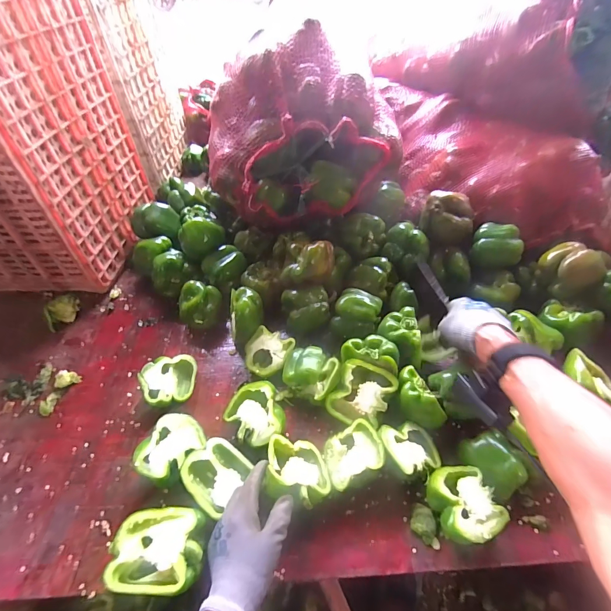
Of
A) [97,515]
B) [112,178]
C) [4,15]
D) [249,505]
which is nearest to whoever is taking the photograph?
[249,505]

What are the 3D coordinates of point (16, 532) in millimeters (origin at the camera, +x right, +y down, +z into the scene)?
(-370, 291, 453)

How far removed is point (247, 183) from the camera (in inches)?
25.44

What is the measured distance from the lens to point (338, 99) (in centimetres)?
59.3

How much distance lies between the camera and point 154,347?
2.115ft

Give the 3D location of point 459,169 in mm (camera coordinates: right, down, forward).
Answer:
(309, -273, 711)

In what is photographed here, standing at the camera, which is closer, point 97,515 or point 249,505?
point 249,505

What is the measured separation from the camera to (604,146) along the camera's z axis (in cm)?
85.3

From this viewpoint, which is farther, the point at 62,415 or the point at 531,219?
the point at 531,219

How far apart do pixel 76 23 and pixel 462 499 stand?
1.054 metres

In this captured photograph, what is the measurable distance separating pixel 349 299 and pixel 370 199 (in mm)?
239

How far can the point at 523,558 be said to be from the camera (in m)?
0.417

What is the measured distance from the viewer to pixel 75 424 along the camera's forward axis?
0.548 m

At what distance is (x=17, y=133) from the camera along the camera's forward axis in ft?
1.801

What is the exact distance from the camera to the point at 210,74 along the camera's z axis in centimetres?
131.4

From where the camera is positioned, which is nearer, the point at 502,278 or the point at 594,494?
the point at 594,494

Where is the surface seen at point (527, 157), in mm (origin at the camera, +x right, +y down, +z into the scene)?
(445, -297, 707)

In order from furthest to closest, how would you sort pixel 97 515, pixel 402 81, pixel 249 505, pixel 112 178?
pixel 402 81 → pixel 112 178 → pixel 97 515 → pixel 249 505

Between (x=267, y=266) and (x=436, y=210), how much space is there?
330 mm

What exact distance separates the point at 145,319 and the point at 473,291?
2.054 ft

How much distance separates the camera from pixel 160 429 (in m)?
0.482

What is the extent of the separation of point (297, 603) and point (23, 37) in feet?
3.372

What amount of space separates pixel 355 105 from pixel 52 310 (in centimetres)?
67.8
